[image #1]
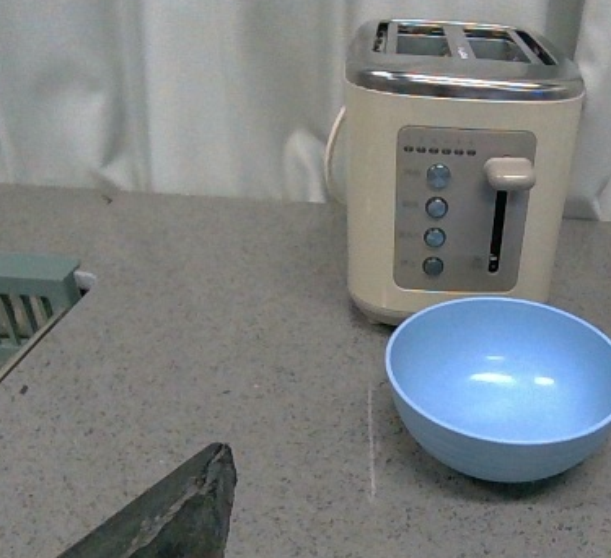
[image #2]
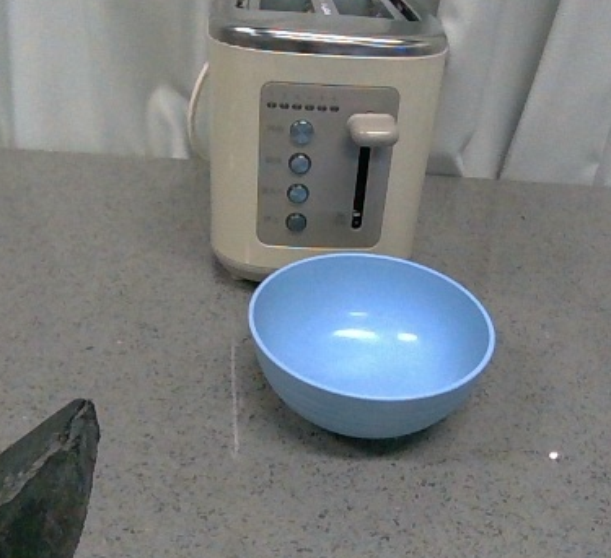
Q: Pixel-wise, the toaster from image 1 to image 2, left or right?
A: left
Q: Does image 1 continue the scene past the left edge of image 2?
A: yes
